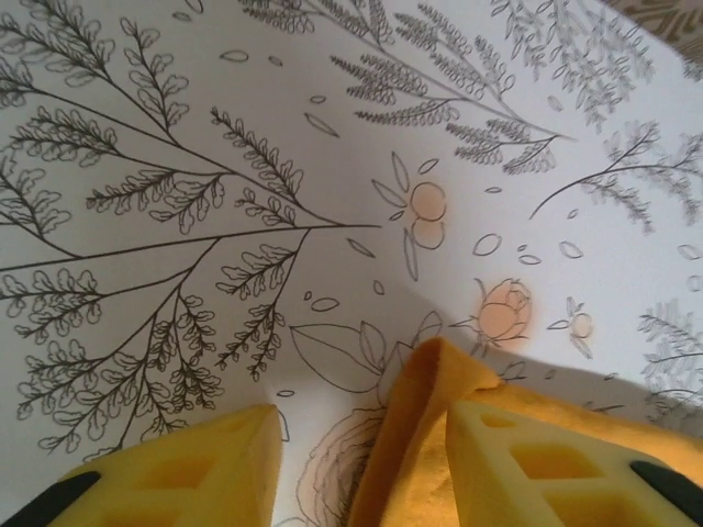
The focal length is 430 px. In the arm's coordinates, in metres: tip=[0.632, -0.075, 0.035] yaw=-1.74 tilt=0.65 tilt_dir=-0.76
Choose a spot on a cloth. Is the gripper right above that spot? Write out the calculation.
Cloth: at (406, 491)
Spot straight below the gripper: (348, 410)
Offset right in the picture: about 0.015 m
Offset up in the picture: about -0.020 m
Picture right, in the arm's axes = (cos(yaw), sin(yaw)) = (cos(-1.74), sin(-1.74)) = (-0.168, -0.986)
Picture up, in the arm's axes = (-sin(yaw), cos(yaw)) = (0.986, -0.168)
Move = offset right * picture right + offset up * picture up = 0.015 * (-0.168, -0.986) + (-0.020) * (0.986, -0.168) = (-0.022, -0.011) m
Target = tip + move = (0.632, -0.075) + (-0.022, -0.011) = (0.610, -0.086) m
Length of the move = sqrt((-0.022)^2 + (-0.011)^2) = 0.025 m
Lined up (within 0.02 m)? 0.025 >= 0.02, so no
